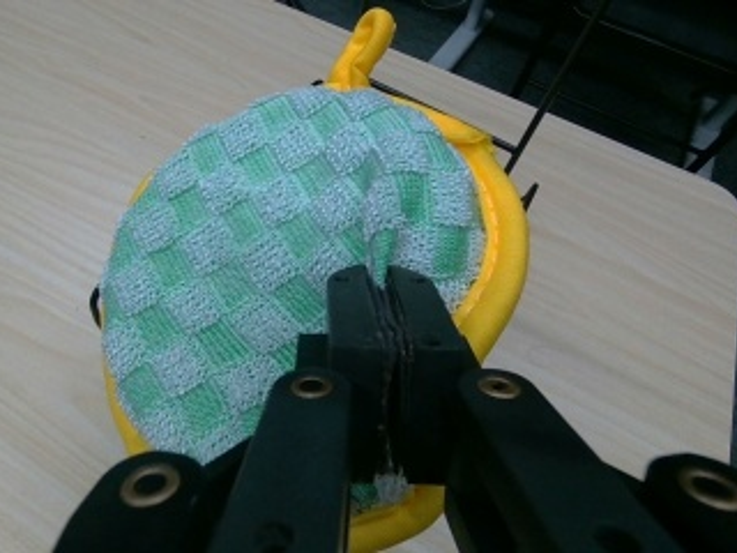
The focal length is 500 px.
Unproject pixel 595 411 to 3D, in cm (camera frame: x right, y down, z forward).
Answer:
(12.1, 7.2, 27.7)

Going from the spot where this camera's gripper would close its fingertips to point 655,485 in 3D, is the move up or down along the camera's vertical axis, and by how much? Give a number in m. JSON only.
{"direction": "down", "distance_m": 0.018}

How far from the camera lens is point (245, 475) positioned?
0.179 ft

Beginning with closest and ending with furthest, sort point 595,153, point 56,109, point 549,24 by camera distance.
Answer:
1. point 56,109
2. point 595,153
3. point 549,24

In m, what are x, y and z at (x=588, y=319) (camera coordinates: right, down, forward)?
(0.131, 0.026, 0.310)

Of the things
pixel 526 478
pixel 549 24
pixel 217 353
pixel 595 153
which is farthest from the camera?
pixel 549 24

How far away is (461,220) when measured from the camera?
0.129 meters

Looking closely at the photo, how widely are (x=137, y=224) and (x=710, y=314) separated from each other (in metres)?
0.340

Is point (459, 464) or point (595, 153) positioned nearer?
point (459, 464)

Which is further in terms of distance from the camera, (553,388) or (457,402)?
(553,388)

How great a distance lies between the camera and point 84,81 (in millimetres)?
352

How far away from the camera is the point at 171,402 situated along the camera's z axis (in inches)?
4.59

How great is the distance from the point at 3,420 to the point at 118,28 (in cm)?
32.2

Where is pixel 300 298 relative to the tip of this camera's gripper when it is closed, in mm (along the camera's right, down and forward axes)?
(-17, -1, 6)

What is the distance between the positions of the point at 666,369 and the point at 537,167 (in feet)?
0.536

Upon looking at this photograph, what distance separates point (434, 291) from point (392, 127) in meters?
0.062

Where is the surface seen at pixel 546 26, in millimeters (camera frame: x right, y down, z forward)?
(419, -592, 1212)

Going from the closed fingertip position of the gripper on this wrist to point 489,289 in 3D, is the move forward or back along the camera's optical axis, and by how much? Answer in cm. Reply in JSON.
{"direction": "forward", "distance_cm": 2.1}

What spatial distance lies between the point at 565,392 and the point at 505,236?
0.548 feet

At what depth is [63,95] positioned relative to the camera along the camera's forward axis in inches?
13.43

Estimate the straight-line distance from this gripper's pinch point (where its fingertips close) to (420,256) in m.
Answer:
0.019

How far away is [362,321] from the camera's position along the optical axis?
8.6 centimetres

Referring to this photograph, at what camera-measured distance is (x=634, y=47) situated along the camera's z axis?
44.58 inches

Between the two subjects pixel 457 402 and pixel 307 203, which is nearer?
pixel 457 402

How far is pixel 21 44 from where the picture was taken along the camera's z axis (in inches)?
14.31

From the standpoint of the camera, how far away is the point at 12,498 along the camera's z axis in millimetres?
204

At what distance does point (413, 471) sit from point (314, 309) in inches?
1.92
